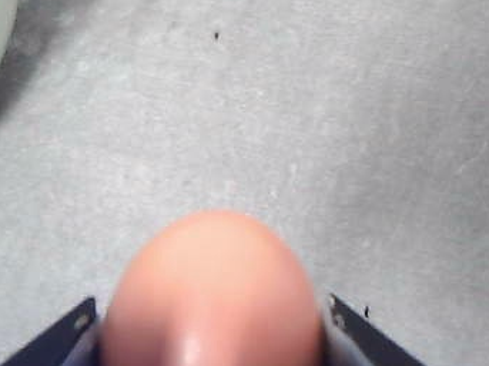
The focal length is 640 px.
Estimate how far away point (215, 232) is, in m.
0.120
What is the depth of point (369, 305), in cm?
31.5
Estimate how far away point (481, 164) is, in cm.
32.8
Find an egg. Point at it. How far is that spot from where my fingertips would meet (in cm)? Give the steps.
Where the fingertips would meet: pixel (210, 314), depth ~ 13.4 cm
Egg: pixel (210, 348), depth ~ 10.1 cm
Ahead = object depth - fingertip depth = 10.1 - 13.4 = -3.3 cm
Right of the fingertips ~ 0.0 cm
Down from the fingertips ~ -0.1 cm
Total distance = sqrt(ahead**2 + right**2 + down**2) = sqrt((-3.3)**2 + 0.0**2 + (-0.1)**2) = 3.3 cm
